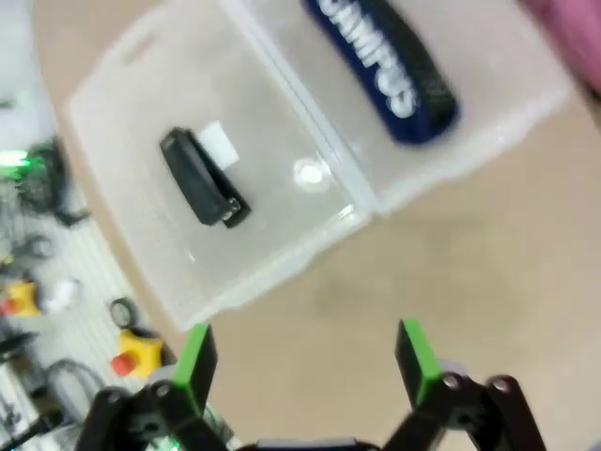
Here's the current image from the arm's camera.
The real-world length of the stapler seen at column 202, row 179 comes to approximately 120 millimeters.
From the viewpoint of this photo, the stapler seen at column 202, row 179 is 308 millimeters away.
